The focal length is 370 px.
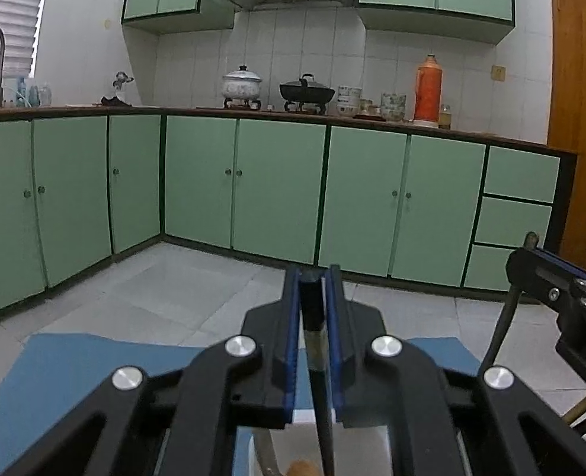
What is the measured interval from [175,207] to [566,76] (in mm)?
2493

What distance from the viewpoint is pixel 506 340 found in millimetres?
1299

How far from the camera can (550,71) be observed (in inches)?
63.57

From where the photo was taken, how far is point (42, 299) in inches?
51.48

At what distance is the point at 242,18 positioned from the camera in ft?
6.921

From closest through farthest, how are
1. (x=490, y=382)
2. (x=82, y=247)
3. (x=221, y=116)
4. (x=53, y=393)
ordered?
1. (x=490, y=382)
2. (x=53, y=393)
3. (x=82, y=247)
4. (x=221, y=116)

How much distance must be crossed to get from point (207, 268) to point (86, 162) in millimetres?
794

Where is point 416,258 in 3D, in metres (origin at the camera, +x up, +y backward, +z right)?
(-0.105, -1.667, 0.581)

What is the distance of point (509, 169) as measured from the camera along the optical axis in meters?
1.405

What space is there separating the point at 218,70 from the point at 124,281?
152.8cm

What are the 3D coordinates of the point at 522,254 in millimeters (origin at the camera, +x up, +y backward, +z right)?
(-10, -144, 104)

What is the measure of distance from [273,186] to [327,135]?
371 millimetres

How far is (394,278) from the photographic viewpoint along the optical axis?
1734 mm

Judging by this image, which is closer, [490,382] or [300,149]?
[490,382]

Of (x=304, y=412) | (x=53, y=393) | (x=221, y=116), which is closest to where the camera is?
(x=304, y=412)

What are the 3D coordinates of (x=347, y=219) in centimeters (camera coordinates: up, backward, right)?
(8.8, -171.9, 25.8)

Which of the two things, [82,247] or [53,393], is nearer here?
[53,393]

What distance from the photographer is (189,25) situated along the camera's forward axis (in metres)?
2.046

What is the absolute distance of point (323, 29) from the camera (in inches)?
77.89

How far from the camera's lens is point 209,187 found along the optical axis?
1912 mm

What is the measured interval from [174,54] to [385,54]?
151.2 centimetres

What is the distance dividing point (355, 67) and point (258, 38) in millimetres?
680
